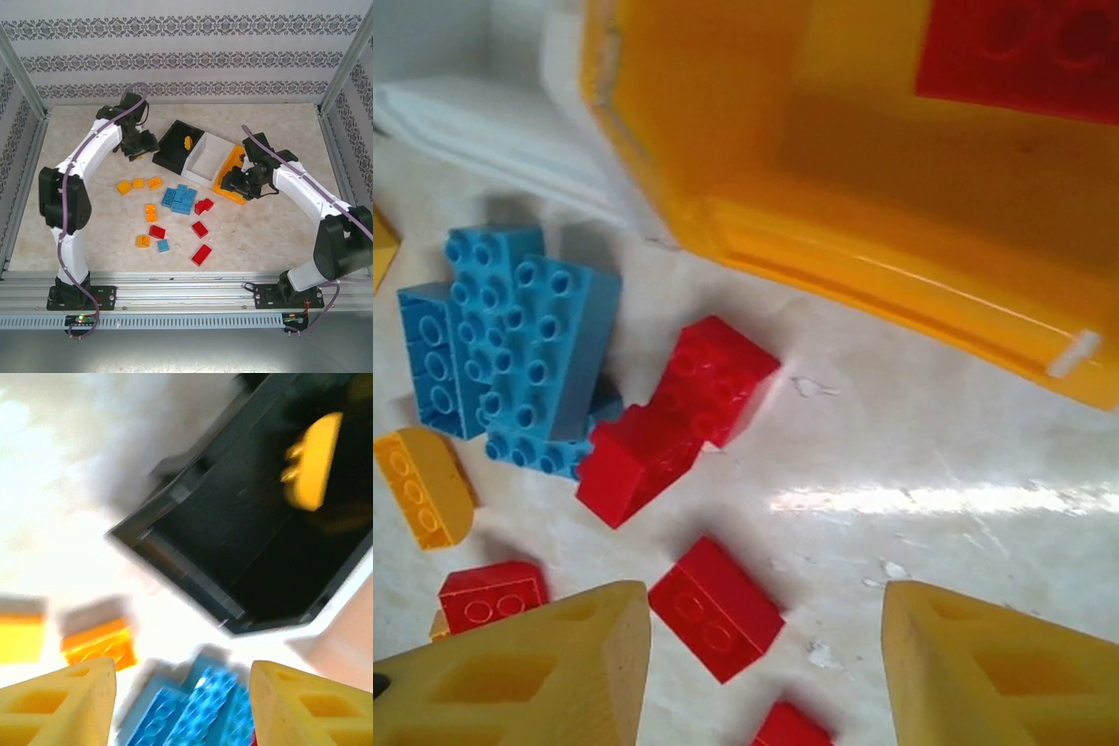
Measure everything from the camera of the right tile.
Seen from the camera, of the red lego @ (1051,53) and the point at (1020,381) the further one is the point at (1020,381).
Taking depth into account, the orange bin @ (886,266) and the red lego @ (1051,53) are 55 mm apart.
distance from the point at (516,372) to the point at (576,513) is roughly 93 mm
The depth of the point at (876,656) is 231 mm.
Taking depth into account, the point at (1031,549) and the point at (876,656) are 79 mm apart.
